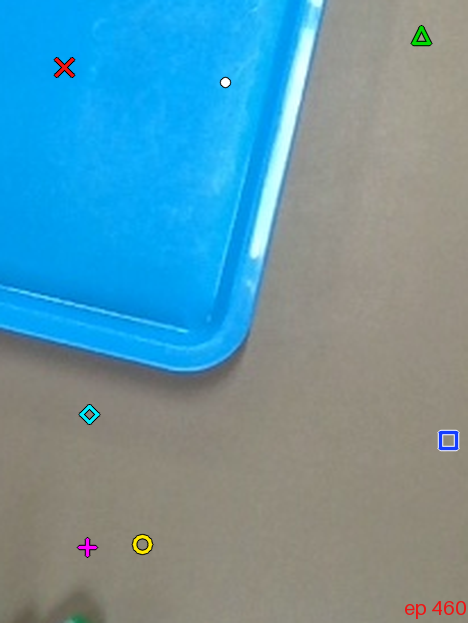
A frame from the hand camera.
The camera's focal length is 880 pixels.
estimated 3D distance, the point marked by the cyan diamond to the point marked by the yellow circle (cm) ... 8
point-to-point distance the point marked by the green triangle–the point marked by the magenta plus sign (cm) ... 36
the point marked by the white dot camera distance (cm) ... 53
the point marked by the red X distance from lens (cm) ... 53
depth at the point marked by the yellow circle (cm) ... 49
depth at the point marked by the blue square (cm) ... 50
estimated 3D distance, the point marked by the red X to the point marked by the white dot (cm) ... 10
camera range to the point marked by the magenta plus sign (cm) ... 50
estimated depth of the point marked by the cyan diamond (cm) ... 50
